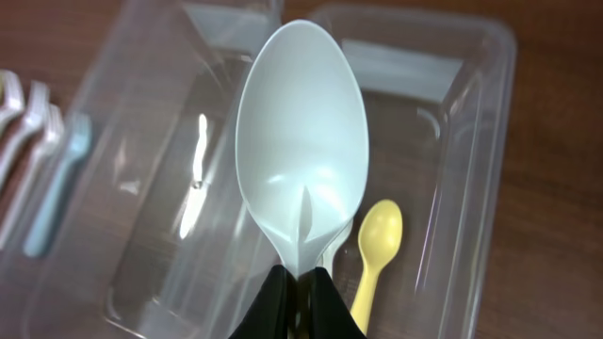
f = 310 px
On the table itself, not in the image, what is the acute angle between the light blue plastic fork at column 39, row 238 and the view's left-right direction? around 79 degrees
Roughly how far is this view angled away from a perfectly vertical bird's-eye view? around 18 degrees
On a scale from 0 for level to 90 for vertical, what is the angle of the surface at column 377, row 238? around 5 degrees
